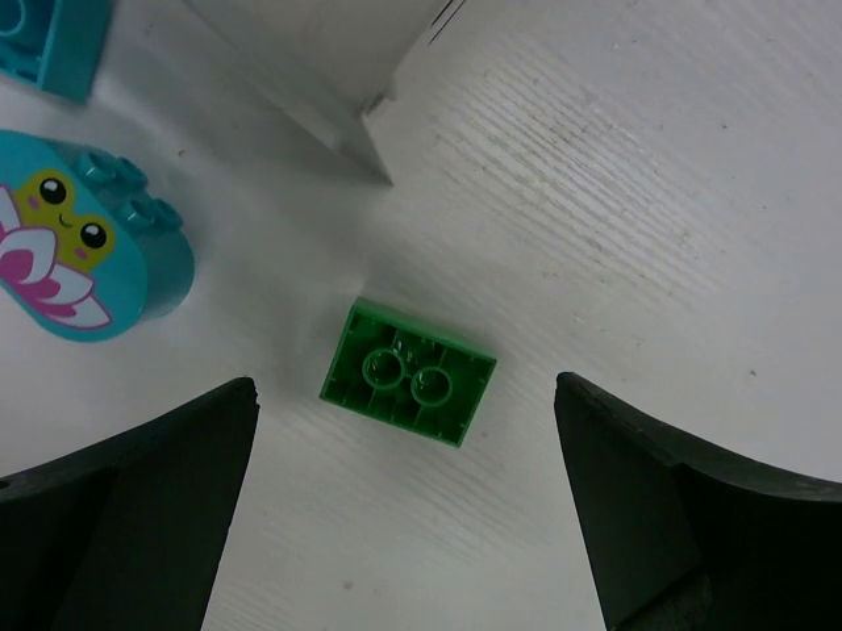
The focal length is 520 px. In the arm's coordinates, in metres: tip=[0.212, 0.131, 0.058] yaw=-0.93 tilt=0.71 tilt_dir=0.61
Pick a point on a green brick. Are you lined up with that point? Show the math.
Green brick: pixel (401, 373)
Going straight down, the gripper lands at: (406, 373)
Gap right in the image ≈ -0.001 m
Gap up in the image ≈ 0.000 m
Image right, in the arm's axes = (cos(yaw), sin(yaw)) = (cos(-0.93), sin(-0.93)) = (0.598, -0.802)
Image up, in the arm's axes = (-sin(yaw), cos(yaw)) = (0.802, 0.598)
Move = gap right × image right + gap up × image up = -0.001 × (0.598, -0.802) + 0.000 × (0.802, 0.598) = (-0.001, 0.001) m
Goal = tip + move = (0.212, 0.131) + (-0.001, 0.001) = (0.211, 0.132) m
Distance to move = √((-0.001)² + 0.001²) = 0.001 m
Lined up (within 0.02 m)? 0.001 < 0.02, so yes
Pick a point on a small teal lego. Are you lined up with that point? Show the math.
Small teal lego: pixel (95, 253)
Going straight down, the gripper lands at: (406, 373)
Gap right in the image ≈ -0.086 m
Gap up in the image ≈ 0.039 m
Image right, in the arm's axes = (cos(yaw), sin(yaw)) = (cos(-0.93), sin(-0.93)) = (0.598, -0.802)
Image up, in the arm's axes = (-sin(yaw), cos(yaw)) = (0.802, 0.598)
Move = gap right × image right + gap up × image up = -0.086 × (0.598, -0.802) + 0.039 × (0.802, 0.598) = (-0.020, 0.092) m
Goal = tip + move = (0.212, 0.131) + (-0.020, 0.092) = (0.192, 0.223) m
Distance to move = √((-0.020)² + 0.092²) = 0.094 m
Lined up (within 0.02 m)? 0.094 ≥ 0.02, so no
